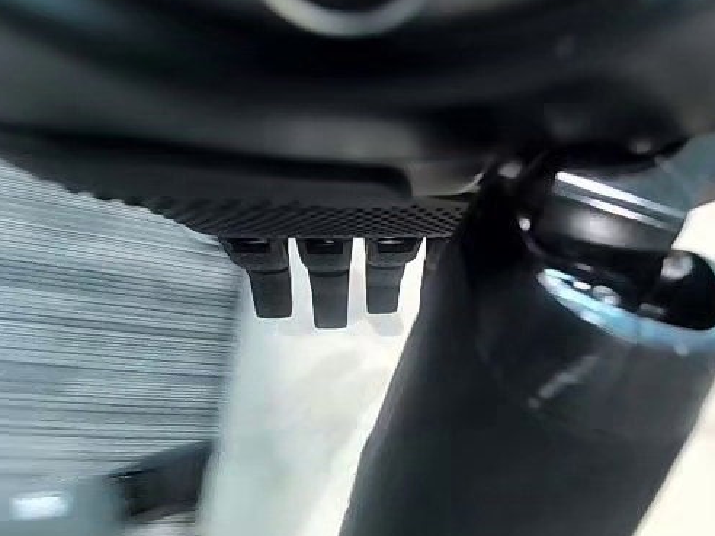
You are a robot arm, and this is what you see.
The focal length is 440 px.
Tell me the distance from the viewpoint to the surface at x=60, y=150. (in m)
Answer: 0.057 m
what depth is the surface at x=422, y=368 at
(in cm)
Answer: 7.7 cm
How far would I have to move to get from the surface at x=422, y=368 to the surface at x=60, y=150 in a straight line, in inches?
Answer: 2.4 in
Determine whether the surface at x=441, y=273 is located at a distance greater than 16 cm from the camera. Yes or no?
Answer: no
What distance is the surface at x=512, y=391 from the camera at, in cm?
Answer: 6.2 cm
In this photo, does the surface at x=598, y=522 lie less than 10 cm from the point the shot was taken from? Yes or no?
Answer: yes
